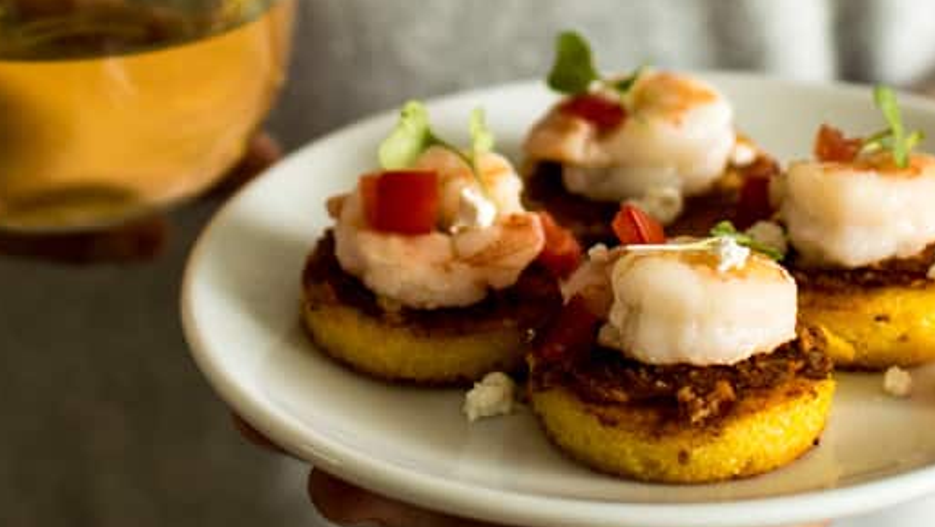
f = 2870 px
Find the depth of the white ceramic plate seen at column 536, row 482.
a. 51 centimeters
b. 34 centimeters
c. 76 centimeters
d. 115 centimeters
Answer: a
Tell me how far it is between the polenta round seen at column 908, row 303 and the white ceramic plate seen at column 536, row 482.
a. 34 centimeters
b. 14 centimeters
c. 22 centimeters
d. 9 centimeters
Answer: d
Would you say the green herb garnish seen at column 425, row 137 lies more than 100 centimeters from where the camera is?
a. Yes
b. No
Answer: b
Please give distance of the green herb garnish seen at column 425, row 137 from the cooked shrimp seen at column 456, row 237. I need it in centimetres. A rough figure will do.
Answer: 3 centimeters.
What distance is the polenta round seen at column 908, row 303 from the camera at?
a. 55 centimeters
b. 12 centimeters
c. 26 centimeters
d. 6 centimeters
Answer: a
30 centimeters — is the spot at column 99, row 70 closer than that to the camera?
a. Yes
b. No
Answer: b
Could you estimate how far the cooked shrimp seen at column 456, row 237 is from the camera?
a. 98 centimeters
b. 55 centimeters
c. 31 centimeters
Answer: b
